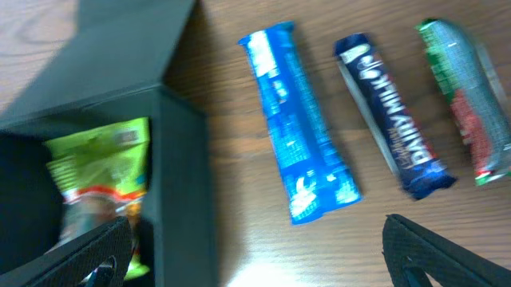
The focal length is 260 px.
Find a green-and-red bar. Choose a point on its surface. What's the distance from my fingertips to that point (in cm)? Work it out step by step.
Where the fingertips would meet: pixel (252, 237), depth ≈ 9.5 cm
Green-and-red bar: pixel (468, 100), depth ≈ 18.6 cm
Forward = object depth - fingertip depth = 18.6 - 9.5 = 9.1 cm
Right of the fingertips ≈ 15.6 cm
Down from the fingertips ≈ -6.5 cm
Straight-line distance = √(forward² + right² + down²) = √(9.1² + 15.6² + (-6.5)²) = 19.2 cm
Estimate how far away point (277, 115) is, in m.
0.216
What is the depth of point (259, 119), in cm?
25.9
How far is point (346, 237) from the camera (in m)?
0.214
